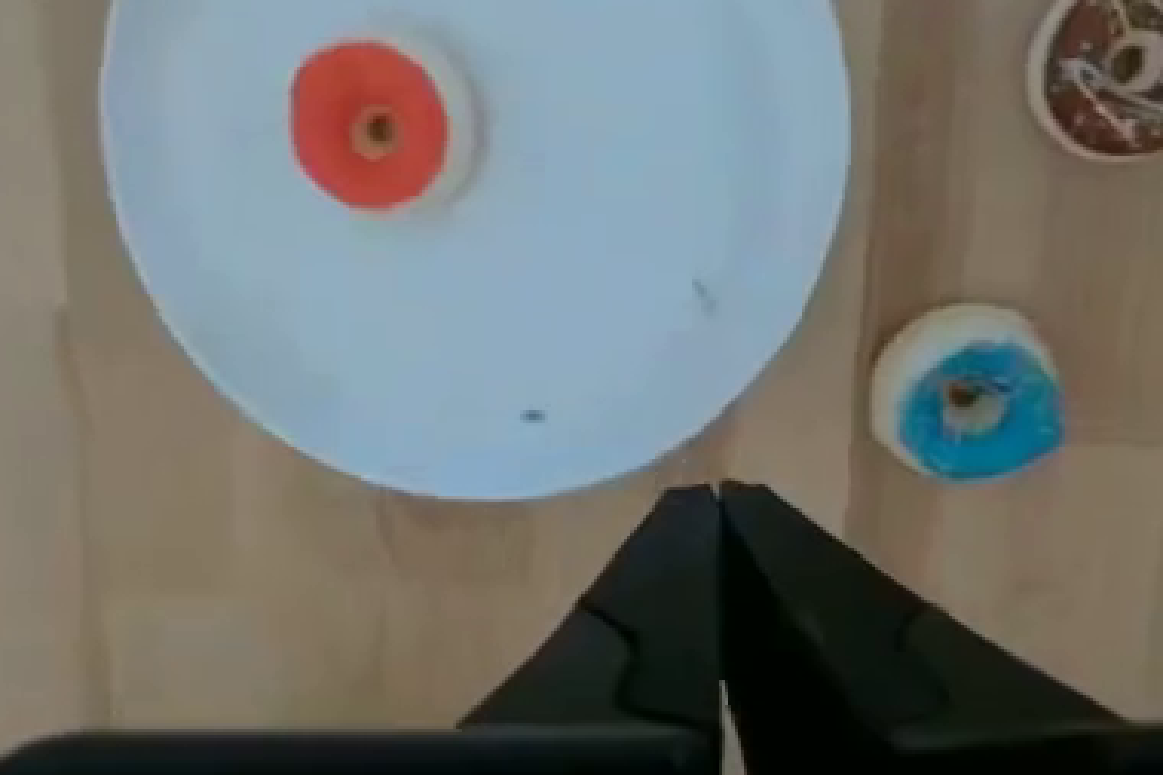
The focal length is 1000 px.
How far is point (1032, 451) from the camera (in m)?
0.270
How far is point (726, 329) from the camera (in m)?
0.268
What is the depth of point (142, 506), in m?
0.308
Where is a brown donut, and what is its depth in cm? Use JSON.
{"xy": [1133, 38], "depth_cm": 24.3}
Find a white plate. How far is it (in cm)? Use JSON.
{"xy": [488, 344], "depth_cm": 27.5}
